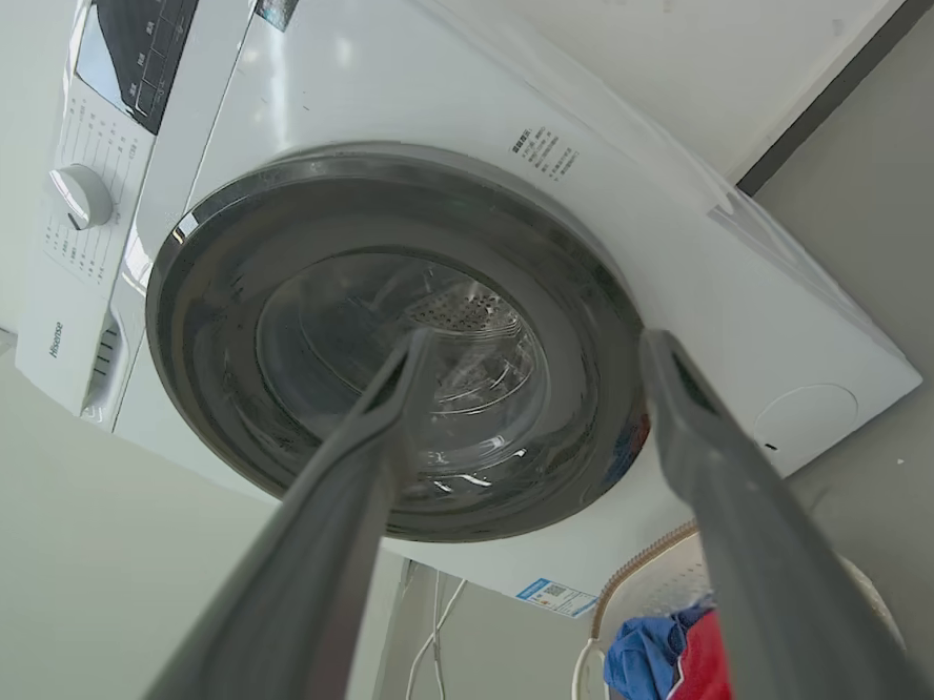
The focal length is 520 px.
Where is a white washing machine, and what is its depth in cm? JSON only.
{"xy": [354, 170], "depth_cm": 37.1}
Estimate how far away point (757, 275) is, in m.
0.470
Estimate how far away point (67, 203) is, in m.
0.446
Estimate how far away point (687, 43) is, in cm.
89.8
